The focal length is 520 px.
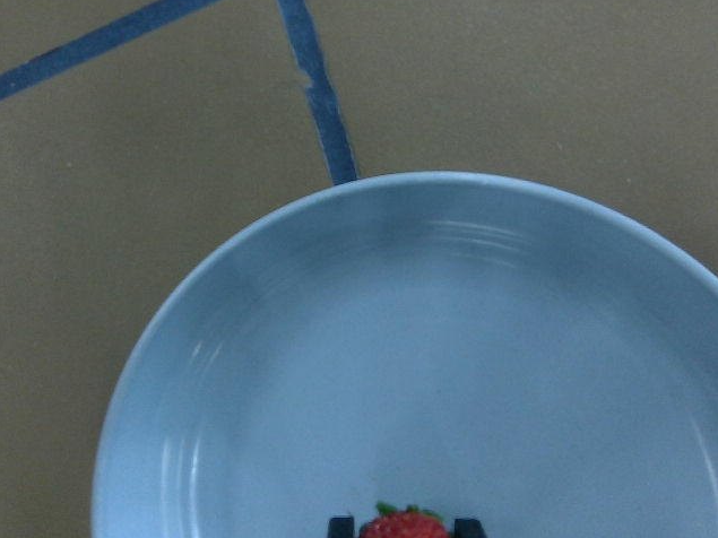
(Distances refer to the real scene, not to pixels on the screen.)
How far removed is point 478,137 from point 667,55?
0.190 feet

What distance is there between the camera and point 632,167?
0.15 metres

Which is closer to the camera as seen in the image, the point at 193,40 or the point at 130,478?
the point at 130,478

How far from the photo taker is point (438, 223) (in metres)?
0.15

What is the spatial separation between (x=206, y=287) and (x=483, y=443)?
9.4cm

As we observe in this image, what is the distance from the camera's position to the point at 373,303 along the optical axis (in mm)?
162

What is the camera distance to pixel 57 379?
0.626 ft

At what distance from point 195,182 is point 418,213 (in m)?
0.08

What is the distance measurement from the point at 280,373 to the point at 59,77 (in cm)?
13.8

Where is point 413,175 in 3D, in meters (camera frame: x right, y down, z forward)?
(0.015, -0.025, 0.139)

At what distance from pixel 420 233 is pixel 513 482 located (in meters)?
0.08

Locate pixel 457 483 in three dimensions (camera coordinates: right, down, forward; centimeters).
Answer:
(2.9, 6.4, 15.6)

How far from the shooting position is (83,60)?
0.631ft

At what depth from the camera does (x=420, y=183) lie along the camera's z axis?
0.14 m

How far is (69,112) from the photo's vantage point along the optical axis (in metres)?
0.19

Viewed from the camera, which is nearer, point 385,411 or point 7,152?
point 385,411

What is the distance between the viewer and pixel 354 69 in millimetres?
171

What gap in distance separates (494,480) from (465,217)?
0.08 metres

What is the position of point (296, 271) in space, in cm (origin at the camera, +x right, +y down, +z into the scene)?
(-1.9, 0.1, 15.9)

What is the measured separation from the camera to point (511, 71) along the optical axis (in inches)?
6.31
